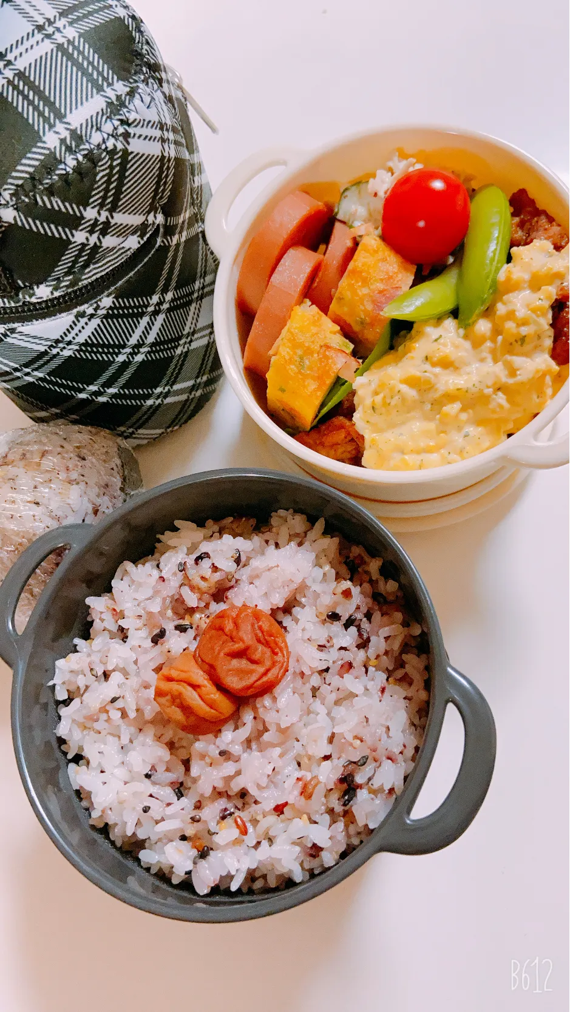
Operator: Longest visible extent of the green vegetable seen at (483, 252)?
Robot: The actual length of the green vegetable seen at (483, 252) is close to 4.1 cm.
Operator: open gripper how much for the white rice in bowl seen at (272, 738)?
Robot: Side to side, the width of the white rice in bowl seen at (272, 738) is about 9.8 cm.
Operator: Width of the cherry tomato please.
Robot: To grasp the cherry tomato, the gripper must open about 2.8 cm.
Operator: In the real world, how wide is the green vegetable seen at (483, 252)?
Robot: For the green vegetable seen at (483, 252), the width is 1.3 cm.
